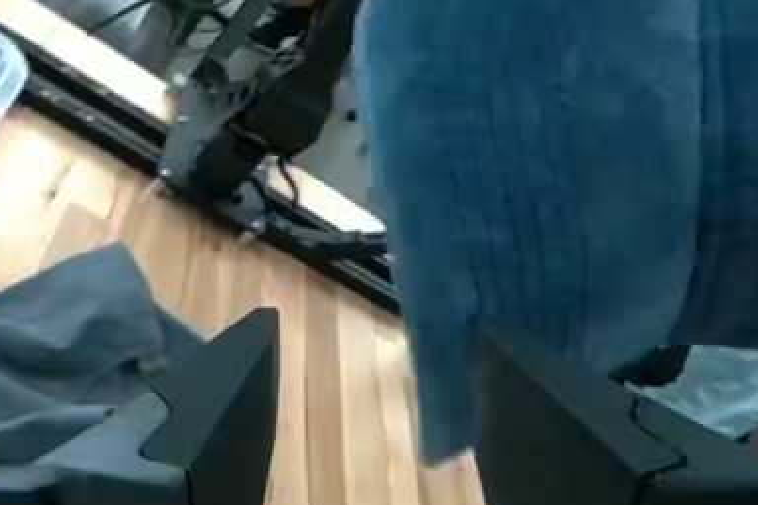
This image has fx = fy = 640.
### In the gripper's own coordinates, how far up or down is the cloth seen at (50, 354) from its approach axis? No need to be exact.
It's 6 inches down.

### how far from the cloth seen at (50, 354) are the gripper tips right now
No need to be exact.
I estimate 14 inches.

